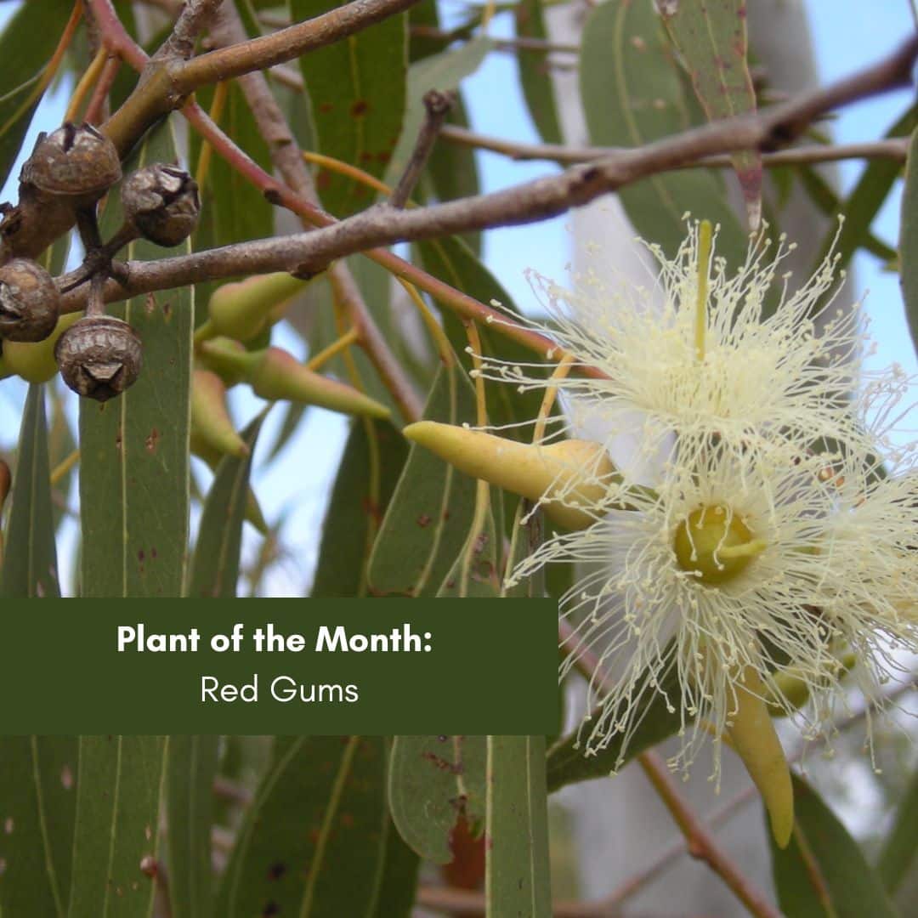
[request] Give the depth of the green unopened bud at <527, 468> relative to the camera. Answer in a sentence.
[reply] The camera is separated from the green unopened bud at <527, 468> by 13.1 cm.
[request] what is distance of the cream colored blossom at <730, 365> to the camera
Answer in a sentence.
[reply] Seen from the camera, the cream colored blossom at <730, 365> lies at a depth of 14.5 cm.
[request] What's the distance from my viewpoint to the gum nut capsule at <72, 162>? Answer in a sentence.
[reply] As far as I can tell, the gum nut capsule at <72, 162> is 12.9 cm from the camera.
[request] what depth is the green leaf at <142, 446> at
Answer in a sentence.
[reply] The green leaf at <142, 446> is at a depth of 14.8 cm.
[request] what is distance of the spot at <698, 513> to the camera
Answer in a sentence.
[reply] From where the picture was taken, the spot at <698, 513> is about 14.3 cm away.
